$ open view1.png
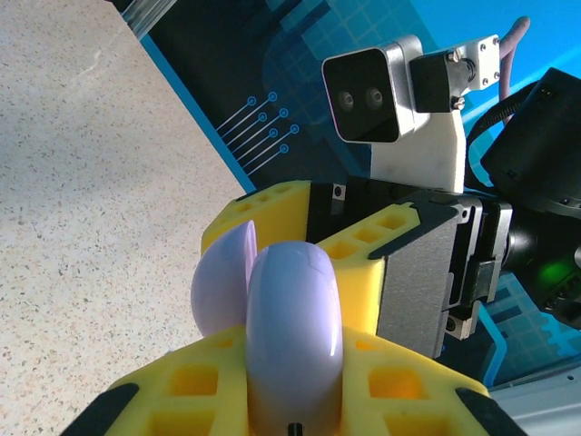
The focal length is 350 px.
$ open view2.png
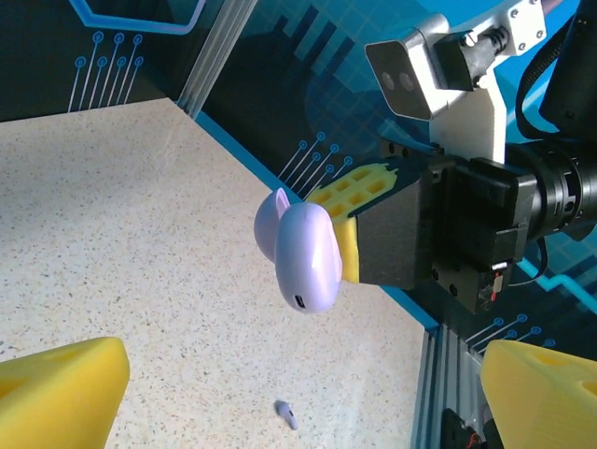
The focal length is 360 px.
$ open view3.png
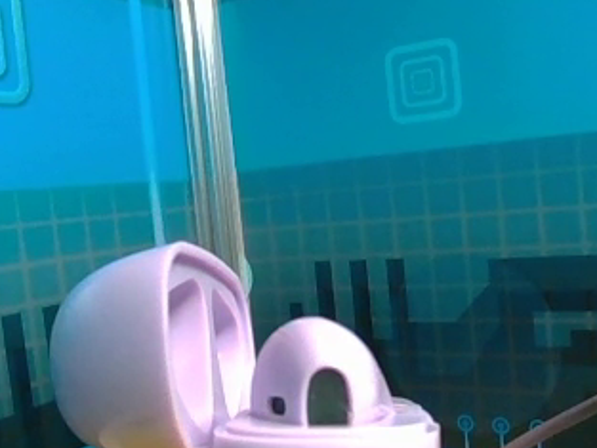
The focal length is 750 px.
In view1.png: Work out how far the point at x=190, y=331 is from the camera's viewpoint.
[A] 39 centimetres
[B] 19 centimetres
A
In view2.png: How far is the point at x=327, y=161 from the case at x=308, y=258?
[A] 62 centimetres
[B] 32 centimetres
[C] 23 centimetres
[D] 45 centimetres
A
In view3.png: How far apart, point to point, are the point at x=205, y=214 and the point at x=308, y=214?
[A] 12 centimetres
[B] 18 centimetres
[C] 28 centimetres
A
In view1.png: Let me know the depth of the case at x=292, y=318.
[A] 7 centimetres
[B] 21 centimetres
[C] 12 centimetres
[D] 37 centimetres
A
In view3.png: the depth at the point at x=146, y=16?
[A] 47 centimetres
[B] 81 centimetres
B
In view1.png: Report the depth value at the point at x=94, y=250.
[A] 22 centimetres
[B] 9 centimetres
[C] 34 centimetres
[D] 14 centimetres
C
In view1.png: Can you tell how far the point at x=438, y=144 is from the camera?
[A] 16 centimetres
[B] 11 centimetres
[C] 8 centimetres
A
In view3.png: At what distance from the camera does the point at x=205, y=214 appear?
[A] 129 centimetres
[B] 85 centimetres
B
